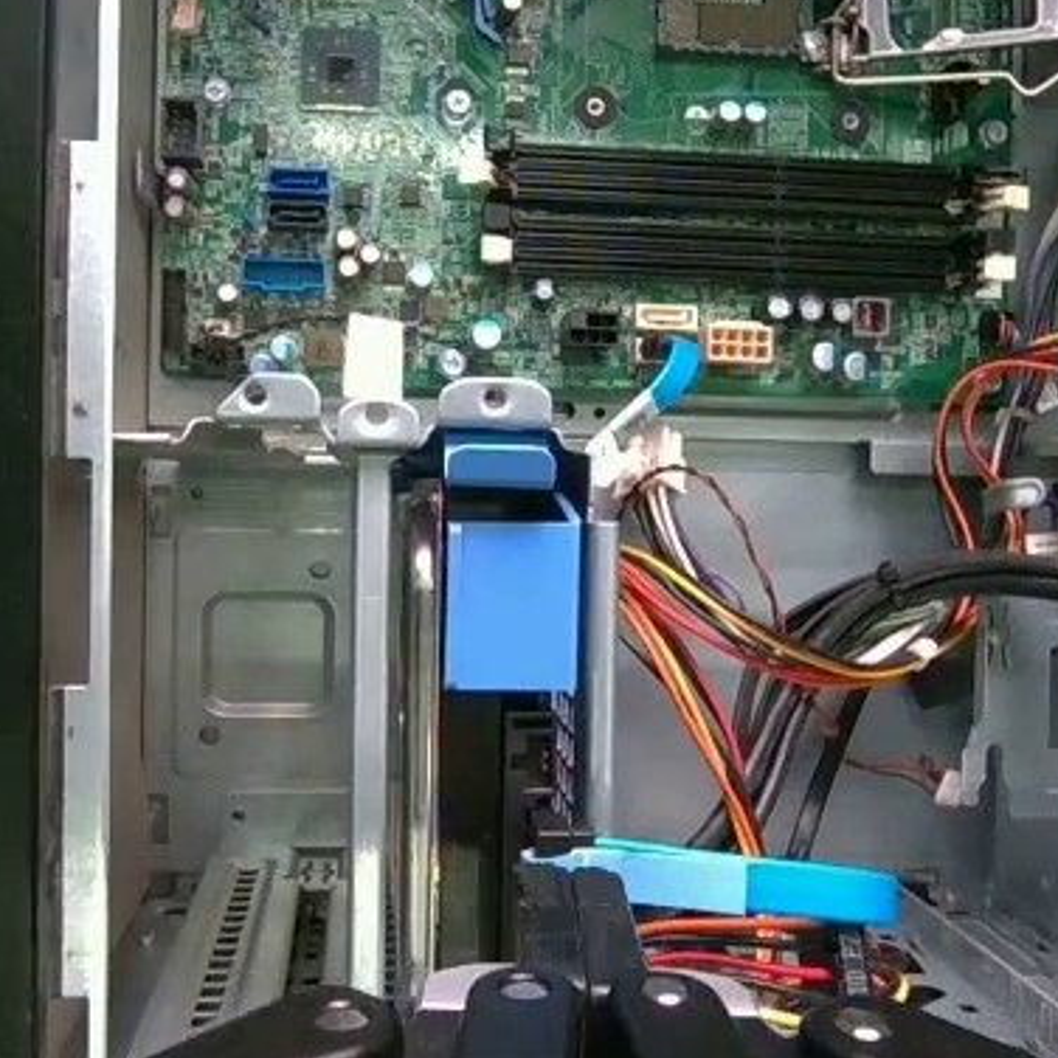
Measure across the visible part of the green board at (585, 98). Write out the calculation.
True size ≈ 24.2 cm
Opposite edges: (164, 98), (1005, 98)
Apparent size = 1005 − 164 = 841 px
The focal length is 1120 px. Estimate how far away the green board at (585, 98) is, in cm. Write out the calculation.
Depth = focal length × true size / apparent size = 1120 × 24.2 / 841 = 32.2 cm
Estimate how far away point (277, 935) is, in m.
0.259
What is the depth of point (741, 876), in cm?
17.8
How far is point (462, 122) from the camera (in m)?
0.314
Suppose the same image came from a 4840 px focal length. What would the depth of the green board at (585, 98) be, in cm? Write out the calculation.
Depth = focal length × true size / apparent size = 4840 × 24.2 / 841 = 139.3 cm
